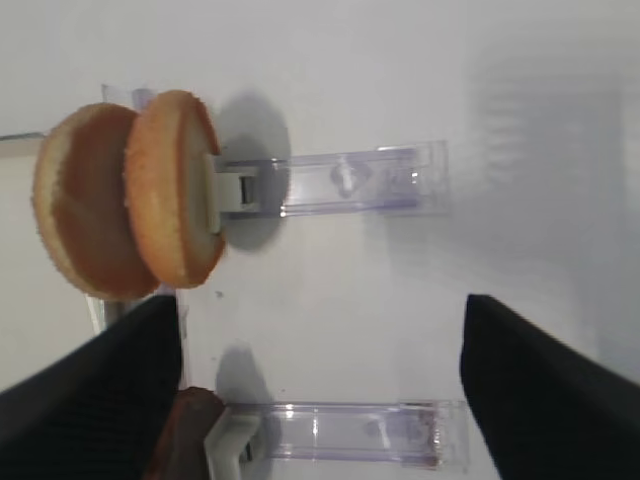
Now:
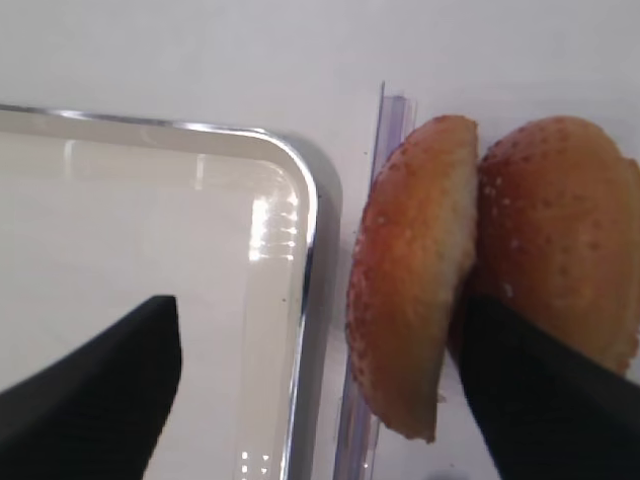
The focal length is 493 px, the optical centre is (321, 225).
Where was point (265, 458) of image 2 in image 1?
hidden
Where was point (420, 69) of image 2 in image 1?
[154, 66]
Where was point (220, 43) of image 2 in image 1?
[18, 75]
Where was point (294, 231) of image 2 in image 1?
hidden
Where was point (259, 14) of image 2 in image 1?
[40, 49]
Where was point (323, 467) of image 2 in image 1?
hidden
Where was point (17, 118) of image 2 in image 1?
out of view
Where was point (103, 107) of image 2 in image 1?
out of view
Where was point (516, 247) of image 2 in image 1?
[125, 178]
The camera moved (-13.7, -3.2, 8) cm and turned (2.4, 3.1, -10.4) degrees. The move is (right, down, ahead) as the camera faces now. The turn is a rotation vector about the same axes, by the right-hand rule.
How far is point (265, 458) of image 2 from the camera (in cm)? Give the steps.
Same point in image 1: hidden, so can't triangulate
Depth by eye ≈ 22.2 cm
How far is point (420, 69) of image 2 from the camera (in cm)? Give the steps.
Same point in image 1: (154, 66)
Lens distortion: small
With the camera's turn undone = (154, 66) rotated by (-2.4, -3.1, 10.4) degrees = (156, 56)
Disparity in x = 156 − 420 = -264 px
Pixels from centre = 156 − 321 = -165 px
Depth = (focal length × move right − pixels from centre × move ahead) ÷ disparity = (493 × (-13.7) − (-165) × 8) ÷ (-264) = (-6754.1 − (-1320)) ÷ (-264) = -5434.1 ÷ (-264) = 20.6 cm
